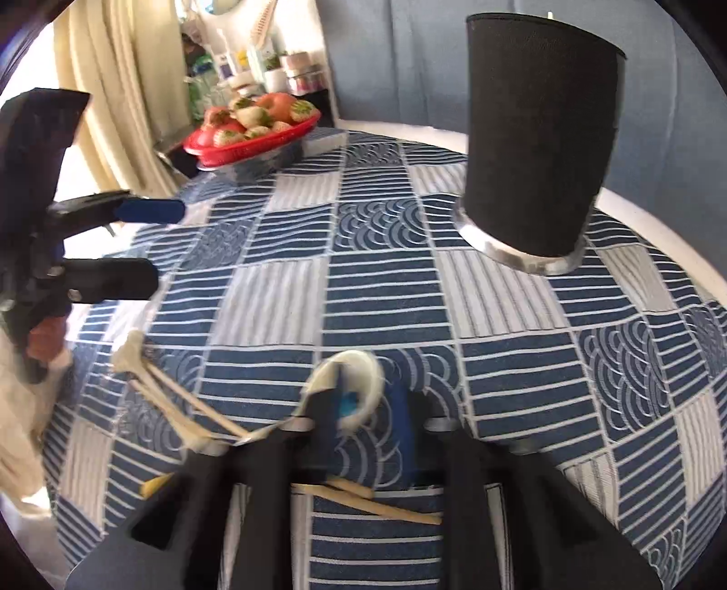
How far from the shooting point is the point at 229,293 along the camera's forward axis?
0.608 feet

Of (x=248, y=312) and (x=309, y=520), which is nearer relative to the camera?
(x=309, y=520)

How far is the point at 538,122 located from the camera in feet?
0.332

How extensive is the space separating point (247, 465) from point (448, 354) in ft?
0.350

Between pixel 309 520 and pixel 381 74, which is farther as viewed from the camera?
pixel 381 74

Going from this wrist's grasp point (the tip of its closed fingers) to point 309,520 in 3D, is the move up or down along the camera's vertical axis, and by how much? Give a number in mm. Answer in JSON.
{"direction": "down", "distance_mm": 57}

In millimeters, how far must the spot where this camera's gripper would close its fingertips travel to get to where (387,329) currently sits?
33

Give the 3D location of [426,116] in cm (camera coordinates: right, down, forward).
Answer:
(10.1, -29.2, 36.1)

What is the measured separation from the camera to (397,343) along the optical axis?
0.145 m

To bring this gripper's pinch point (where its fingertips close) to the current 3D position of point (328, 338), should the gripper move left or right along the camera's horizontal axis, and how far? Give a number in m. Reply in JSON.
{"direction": "left", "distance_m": 0.020}

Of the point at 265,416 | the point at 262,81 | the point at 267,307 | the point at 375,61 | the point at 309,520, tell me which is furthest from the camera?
the point at 262,81

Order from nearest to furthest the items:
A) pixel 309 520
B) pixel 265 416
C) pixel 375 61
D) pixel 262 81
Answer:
pixel 309 520 → pixel 265 416 → pixel 375 61 → pixel 262 81

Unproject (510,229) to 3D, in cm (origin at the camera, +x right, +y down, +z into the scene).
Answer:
(9.7, -4.8, 16.1)

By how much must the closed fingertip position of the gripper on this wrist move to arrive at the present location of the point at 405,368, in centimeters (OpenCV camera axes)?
(2.0, -0.4, 0.6)

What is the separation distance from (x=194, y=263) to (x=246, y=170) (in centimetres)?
13.5

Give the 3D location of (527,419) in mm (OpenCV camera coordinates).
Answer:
(78, 56, 107)

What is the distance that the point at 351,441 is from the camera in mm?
114

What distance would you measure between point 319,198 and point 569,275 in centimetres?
22.8

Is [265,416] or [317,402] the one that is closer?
[317,402]

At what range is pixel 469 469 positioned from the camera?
0.199ft

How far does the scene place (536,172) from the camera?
0.123 metres

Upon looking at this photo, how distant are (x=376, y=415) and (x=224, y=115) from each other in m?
0.348

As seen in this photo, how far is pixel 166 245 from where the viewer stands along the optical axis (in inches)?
9.88

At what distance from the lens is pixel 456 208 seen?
21.2 cm

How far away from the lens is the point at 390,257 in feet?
0.617

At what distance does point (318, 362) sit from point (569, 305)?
0.518ft

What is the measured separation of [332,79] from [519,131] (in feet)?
1.632
